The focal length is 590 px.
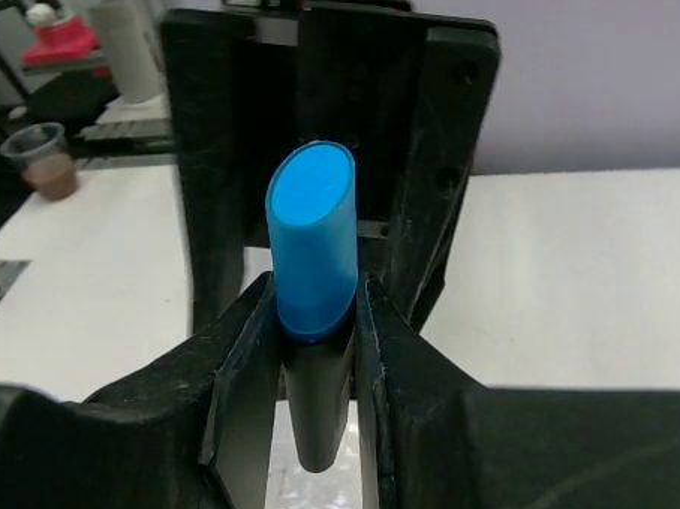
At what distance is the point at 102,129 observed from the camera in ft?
3.503

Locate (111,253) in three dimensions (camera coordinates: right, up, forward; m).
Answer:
(-0.301, 0.001, 0.775)

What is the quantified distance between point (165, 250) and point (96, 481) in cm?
75.7

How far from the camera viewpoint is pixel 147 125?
1.048 m

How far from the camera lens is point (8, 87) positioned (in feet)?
8.192

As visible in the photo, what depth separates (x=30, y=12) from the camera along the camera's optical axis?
127.5 centimetres

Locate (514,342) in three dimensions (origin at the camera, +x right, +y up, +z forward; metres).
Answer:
(0.167, -0.083, 0.570)

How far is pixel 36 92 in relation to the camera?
1739 millimetres

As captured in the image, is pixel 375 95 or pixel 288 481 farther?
pixel 375 95

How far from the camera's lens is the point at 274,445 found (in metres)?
0.071

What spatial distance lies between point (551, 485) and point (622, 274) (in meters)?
0.643

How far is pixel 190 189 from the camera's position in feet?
0.584

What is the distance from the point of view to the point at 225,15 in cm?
16.9

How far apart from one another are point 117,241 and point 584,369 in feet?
1.949

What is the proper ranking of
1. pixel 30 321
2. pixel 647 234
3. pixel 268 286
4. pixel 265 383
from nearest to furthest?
pixel 265 383 < pixel 268 286 < pixel 647 234 < pixel 30 321

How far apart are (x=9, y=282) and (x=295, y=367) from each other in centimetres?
78.9

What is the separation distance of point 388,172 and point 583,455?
16.5cm

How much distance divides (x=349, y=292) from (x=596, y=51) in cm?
68.2

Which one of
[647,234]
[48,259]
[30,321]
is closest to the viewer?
[647,234]

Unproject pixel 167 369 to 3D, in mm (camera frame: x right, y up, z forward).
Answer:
(-24, -16, 83)

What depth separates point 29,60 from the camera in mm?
1342

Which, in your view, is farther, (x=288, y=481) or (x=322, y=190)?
(x=322, y=190)
